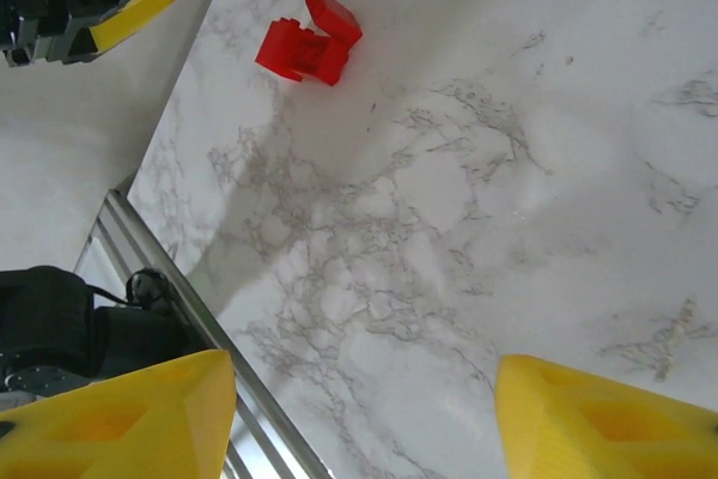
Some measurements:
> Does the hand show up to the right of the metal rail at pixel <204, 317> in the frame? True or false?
true
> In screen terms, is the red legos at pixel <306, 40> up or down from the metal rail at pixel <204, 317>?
up
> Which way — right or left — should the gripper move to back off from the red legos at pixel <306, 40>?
right
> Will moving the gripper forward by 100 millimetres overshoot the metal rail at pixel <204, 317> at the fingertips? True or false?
false
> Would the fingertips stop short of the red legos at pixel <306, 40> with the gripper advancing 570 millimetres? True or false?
false
